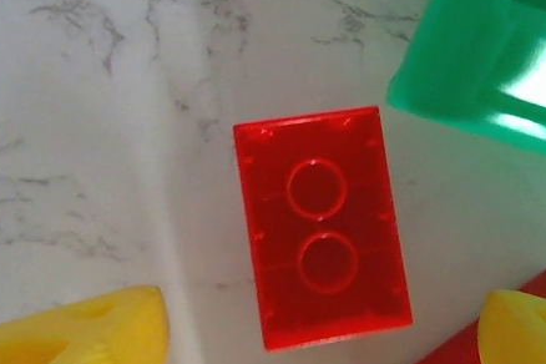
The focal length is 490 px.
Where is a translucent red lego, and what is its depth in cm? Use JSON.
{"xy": [329, 276], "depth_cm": 10.3}
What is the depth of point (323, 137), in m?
0.105
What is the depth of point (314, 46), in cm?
13.0
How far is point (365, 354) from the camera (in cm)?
12.5
